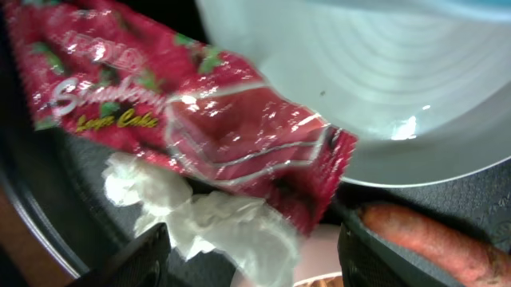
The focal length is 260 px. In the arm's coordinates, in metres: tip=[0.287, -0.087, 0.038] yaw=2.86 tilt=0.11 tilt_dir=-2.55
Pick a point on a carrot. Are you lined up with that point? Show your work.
Carrot: pixel (476, 263)
Where the gripper would land: (253, 235)
Gap right in the image ≈ 0.128 m
Gap up in the image ≈ -0.049 m
Image right, in the arm's axes = (cos(yaw), sin(yaw)) = (cos(2.86), sin(2.86)) = (-0.961, 0.278)
Image up, in the arm's axes = (-sin(yaw), cos(yaw)) = (-0.278, -0.961)
Move = gap right × image right + gap up × image up = 0.128 × (-0.961, 0.278) + (-0.049) × (-0.278, -0.961) = (-0.109, 0.083) m
Goal = tip + move = (0.287, -0.087) + (-0.109, 0.083) = (0.178, -0.004) m
Length of the move = √((-0.109)² + 0.083²) = 0.137 m
Lined up (within 0.02 m)? 0.137 ≥ 0.02, so no
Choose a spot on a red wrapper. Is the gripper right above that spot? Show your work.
Red wrapper: pixel (142, 90)
Where the gripper would land: (253, 235)
Gap right in the image ≈ -0.040 m
Gap up in the image ≈ 0.049 m
Image right, in the arm's axes = (cos(yaw), sin(yaw)) = (cos(2.86), sin(2.86)) = (-0.961, 0.278)
Image up, in the arm's axes = (-sin(yaw), cos(yaw)) = (-0.278, -0.961)
Move = gap right × image right + gap up × image up = -0.040 × (-0.961, 0.278) + 0.049 × (-0.278, -0.961) = (0.025, -0.058) m
Goal = tip + move = (0.287, -0.087) + (0.025, -0.058) = (0.312, -0.145) m
Length of the move = √(0.025² + (-0.058)²) = 0.063 m
Lined up (within 0.02 m)? 0.063 ≥ 0.02, so no
